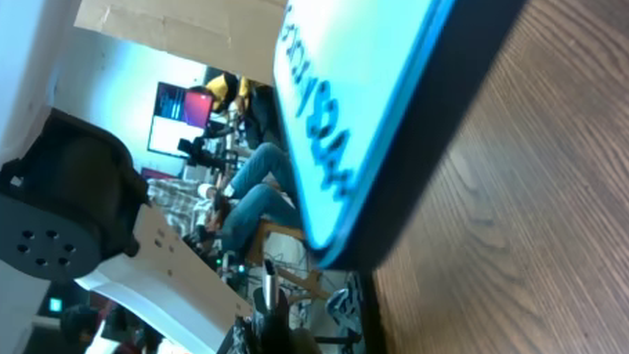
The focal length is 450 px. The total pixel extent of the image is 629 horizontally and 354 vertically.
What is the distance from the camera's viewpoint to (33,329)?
4.185 meters

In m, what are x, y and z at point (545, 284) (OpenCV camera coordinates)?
(0.165, 0.077, 0.331)

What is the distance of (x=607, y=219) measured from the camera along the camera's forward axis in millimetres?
296

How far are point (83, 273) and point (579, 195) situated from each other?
33.6 cm

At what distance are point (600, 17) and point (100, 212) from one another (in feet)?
1.247

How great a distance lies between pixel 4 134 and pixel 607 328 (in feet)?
1.184

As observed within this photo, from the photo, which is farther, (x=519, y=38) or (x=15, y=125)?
(x=519, y=38)

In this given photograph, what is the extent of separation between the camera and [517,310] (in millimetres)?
351

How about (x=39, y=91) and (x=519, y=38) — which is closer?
(x=39, y=91)

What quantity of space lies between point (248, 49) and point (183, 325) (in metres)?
0.718

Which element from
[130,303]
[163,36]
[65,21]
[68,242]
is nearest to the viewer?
[65,21]

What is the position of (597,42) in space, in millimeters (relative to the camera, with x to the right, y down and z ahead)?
(206, -98, 342)

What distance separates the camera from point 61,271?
10.59 inches

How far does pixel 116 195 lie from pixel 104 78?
15.041 ft

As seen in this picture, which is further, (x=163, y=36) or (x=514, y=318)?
(x=163, y=36)

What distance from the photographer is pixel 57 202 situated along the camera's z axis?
251 millimetres

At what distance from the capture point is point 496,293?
14.93 inches

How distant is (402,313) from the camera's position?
0.523 meters

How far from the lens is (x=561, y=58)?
1.226 ft

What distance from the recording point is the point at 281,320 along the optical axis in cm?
8.6

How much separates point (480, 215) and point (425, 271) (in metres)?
0.106

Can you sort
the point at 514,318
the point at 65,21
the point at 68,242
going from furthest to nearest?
the point at 514,318 > the point at 68,242 > the point at 65,21

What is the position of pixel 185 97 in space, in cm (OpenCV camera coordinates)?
(-129.6, -79.7, 444.4)
